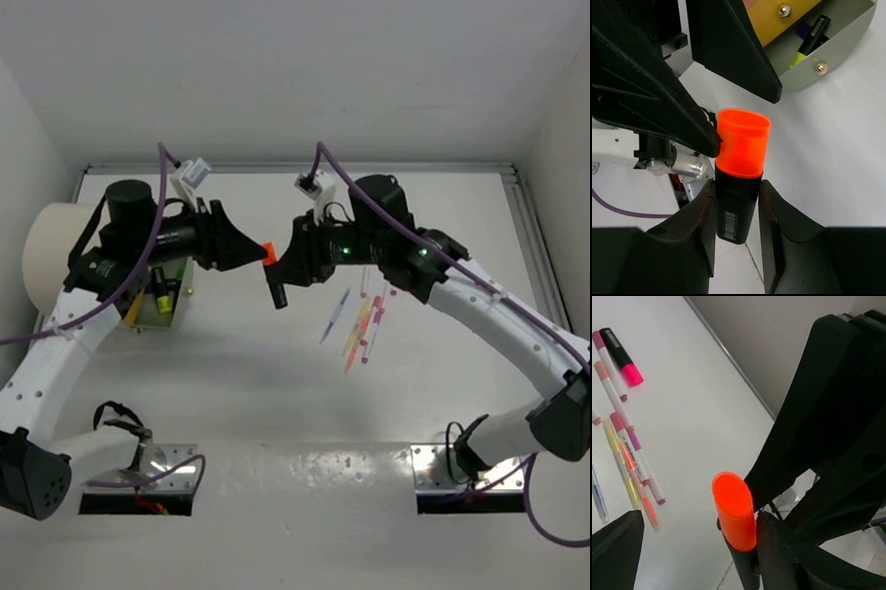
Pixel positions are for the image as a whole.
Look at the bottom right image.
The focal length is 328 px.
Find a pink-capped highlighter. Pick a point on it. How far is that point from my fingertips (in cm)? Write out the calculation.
Where the fingertips would meet: at (696, 518), depth ~ 14.9 cm
Pink-capped highlighter: at (619, 356), depth ~ 53.6 cm
Ahead = object depth - fingertip depth = 53.6 - 14.9 = 38.7 cm
Right of the fingertips ~ -14.3 cm
Down from the fingertips ~ -21.8 cm
Straight-line distance = sqrt(ahead**2 + right**2 + down**2) = sqrt(38.7**2 + (-14.3)**2 + (-21.8)**2) = 46.7 cm
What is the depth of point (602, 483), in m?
0.47
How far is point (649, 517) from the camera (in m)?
0.49
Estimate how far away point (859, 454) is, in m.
0.15
